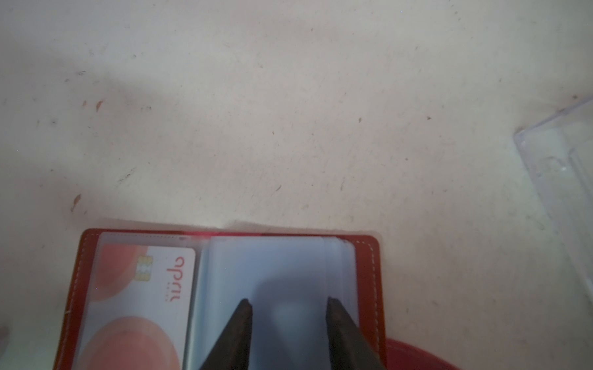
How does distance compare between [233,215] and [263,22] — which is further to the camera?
[263,22]

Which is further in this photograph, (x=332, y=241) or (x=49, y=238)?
(x=49, y=238)

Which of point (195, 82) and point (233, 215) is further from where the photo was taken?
point (195, 82)

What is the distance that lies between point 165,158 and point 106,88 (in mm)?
74

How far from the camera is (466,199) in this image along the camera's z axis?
11.2 cm

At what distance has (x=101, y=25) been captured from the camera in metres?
0.164

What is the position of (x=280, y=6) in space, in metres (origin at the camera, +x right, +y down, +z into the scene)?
(-0.011, -0.115, 0.152)

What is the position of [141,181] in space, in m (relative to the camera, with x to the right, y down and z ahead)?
(-0.094, -0.002, 0.129)

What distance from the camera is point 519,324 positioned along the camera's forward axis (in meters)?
0.099

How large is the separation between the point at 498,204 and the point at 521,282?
3.3cm

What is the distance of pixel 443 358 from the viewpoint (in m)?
0.098

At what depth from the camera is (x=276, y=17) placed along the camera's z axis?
15.0 cm

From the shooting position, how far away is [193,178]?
127mm

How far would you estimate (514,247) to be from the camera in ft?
0.348

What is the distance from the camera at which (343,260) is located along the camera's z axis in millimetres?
102

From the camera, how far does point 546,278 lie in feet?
0.336

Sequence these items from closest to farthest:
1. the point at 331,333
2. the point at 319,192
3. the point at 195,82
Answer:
the point at 331,333
the point at 319,192
the point at 195,82

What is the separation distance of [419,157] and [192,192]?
0.125m

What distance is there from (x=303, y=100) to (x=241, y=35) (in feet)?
0.214

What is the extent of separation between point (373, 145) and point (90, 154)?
177 mm

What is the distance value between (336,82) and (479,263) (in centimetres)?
11.2

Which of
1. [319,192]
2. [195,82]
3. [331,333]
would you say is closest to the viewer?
[331,333]

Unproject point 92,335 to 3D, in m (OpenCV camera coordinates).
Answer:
(-0.096, 0.067, 0.099)
